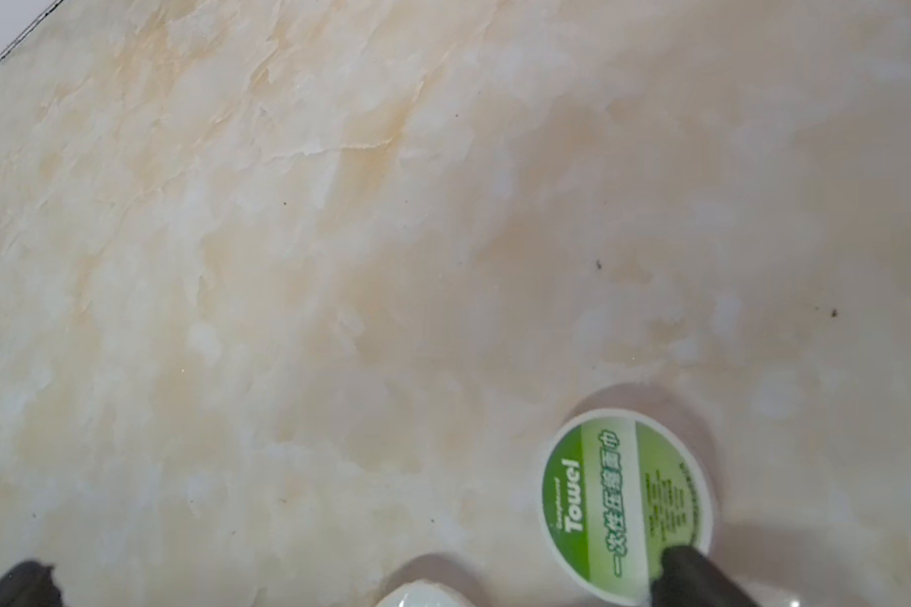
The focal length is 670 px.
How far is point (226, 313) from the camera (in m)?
0.31
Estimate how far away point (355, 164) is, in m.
0.30
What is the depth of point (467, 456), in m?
0.22
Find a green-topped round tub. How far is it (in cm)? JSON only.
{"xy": [625, 506], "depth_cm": 19.0}
